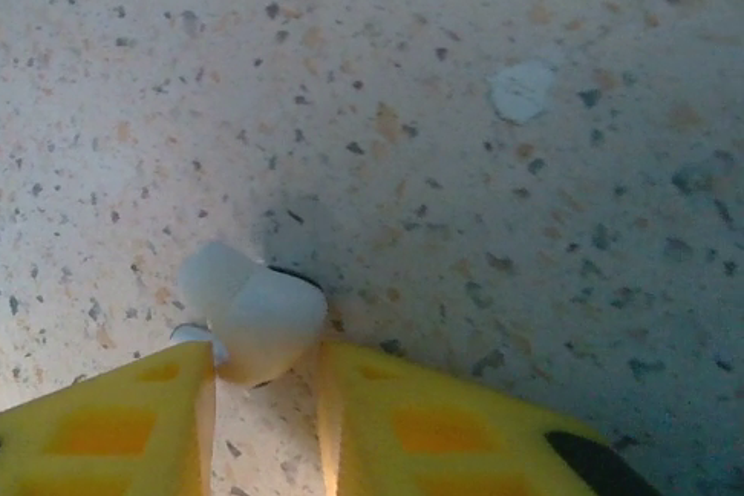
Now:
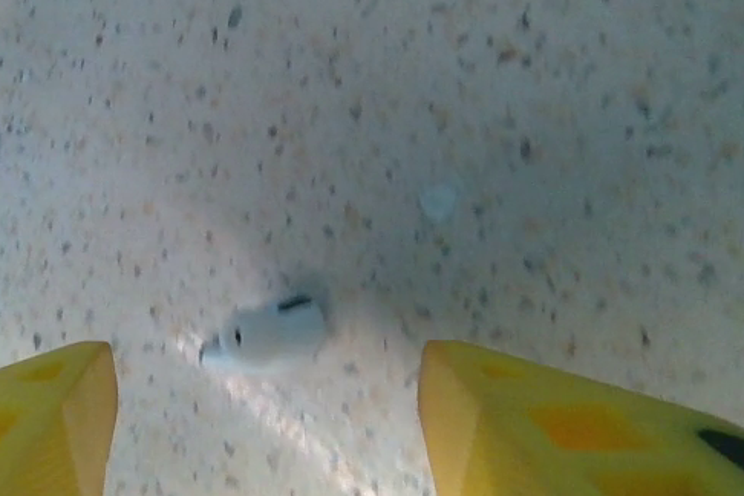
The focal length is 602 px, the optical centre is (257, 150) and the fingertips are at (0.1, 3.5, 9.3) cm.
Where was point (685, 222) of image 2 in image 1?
out of view
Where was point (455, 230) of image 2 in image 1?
[550, 133]
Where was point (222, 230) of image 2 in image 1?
[212, 155]
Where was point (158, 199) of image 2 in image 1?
[134, 120]
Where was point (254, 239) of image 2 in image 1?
[254, 165]
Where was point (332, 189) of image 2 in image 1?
[358, 85]
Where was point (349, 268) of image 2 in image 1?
[386, 200]
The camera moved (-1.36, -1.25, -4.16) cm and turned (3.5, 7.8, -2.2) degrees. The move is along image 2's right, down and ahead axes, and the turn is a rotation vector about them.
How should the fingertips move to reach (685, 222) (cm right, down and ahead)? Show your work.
Same point in image 1: out of view, so can't triangulate
Depth by eye: about 10.5 cm
Right of the camera = (x - centre x) * depth / focal length = (685 - 257) * 10.5 / 602 = 7.5 cm
Down from the camera = (y - centre y) * depth / focal length = (222 - 150) * 10.5 / 602 = 1.3 cm
From the fingertips = (right, down, depth) - fingertips = (7.5, 1.3, 10.5) - (0.1, 3.5, 9.3) = (7.4, -2.2, 1.2) cm
Is that point where the fingertips would close? no
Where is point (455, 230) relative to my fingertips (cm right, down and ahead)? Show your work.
Same point in image 1: (550, 133)
Lens distortion: small
With the camera's turn undone = (550, 133) rotated by (-3.5, -7.8, 2.2) degrees = (454, 179)
Disparity in y = 179 - 230 = -51 px
Pixels from centre = 179 - 150 = 29 px
Depth = (focal length * move down - pixels from centre * move ahead) / disparity = (602 * (-1.25) - 29 * (-4.16)) / (-51) = (-752.5 - (-120.64)) / (-51) = -631.86 / (-51) = 12.4 cm
Right of the camera = (x - centre x) * depth / focal length = (455 - 257) * 12.4 / 602 = 4.1 cm
Down from the camera = (y - centre y) * depth / focal length = (230 - 150) * 12.4 / 602 = 1.6 cm
From the fingertips = (right, down, depth) - fingertips = (4.1, 1.6, 12.4) - (0.1, 3.5, 9.3) = (4.0, -1.9, 3.1) cm
Is that point where the fingertips would close? no
